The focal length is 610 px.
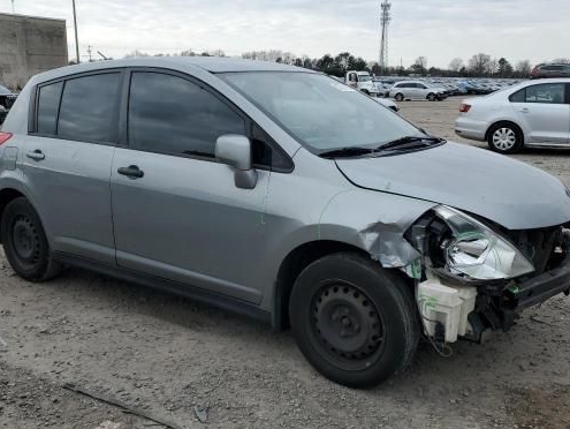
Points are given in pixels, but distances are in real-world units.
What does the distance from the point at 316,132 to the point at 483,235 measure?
47.8 inches

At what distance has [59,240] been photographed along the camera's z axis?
4.69 metres

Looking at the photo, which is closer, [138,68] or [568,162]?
[138,68]

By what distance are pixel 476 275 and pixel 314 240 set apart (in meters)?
0.84

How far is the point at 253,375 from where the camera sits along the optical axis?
3546 millimetres

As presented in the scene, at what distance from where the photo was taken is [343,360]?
10.9 feet

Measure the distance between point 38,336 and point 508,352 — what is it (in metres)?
3.07

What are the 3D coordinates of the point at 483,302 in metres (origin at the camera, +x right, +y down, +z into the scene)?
(0.98, 0.44, 3.05)

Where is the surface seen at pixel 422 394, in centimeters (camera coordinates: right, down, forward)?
(74, 98, 333)

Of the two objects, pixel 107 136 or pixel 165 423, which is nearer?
pixel 165 423

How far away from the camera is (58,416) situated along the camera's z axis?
314 cm

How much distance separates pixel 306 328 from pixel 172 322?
1.28 m

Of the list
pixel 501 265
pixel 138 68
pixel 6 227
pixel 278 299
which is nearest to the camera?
pixel 501 265

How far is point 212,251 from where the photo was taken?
3719 mm

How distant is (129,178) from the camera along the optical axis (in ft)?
13.3

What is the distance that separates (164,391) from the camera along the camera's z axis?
337cm

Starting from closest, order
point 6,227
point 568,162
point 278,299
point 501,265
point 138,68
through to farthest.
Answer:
point 501,265, point 278,299, point 138,68, point 6,227, point 568,162

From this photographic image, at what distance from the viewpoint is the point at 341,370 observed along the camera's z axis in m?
3.32

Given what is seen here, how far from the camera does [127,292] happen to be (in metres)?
4.92

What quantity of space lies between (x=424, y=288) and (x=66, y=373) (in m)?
2.13

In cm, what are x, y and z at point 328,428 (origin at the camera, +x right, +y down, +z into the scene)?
(22, 105, 302)

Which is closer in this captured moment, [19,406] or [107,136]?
[19,406]

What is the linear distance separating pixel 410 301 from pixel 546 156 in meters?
10.5
